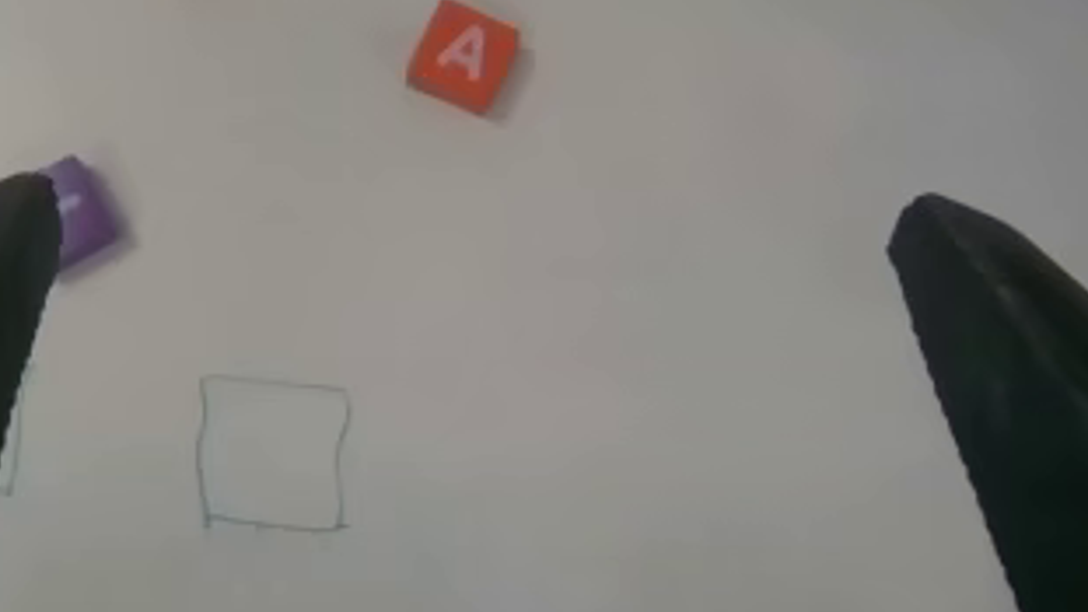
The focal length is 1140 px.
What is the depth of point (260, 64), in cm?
40.4
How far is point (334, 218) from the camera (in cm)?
39.5
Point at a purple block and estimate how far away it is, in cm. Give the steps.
Pixel: (89, 218)
Edge pixels: (50, 166), (94, 253)
Size in pixels = sqrt((94 - 50)^2 + (253 - 166)^2) = 97 px
True size ≈ 3.3 cm
Distance = focal length * true size / size in pixels = 1140 * 3.3 / 97 = 38.8 cm
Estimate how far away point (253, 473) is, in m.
0.38
